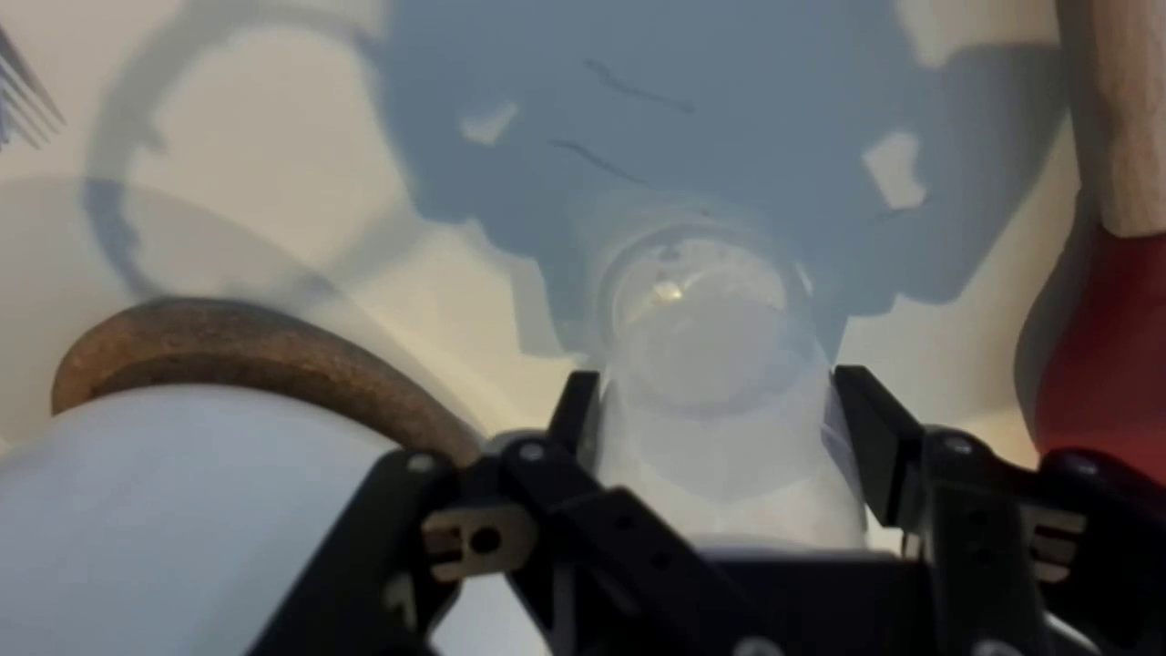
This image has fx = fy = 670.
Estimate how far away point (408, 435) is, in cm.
21.5
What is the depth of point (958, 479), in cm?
11.1
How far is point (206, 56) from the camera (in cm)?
17.1
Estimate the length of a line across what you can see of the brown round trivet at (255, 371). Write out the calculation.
True span ≈ 12.8 cm
Edges: (69, 348), (430, 393)
Span in the image = sqrt((430 - 69)^2 + (393 - 348)^2) = 364 px
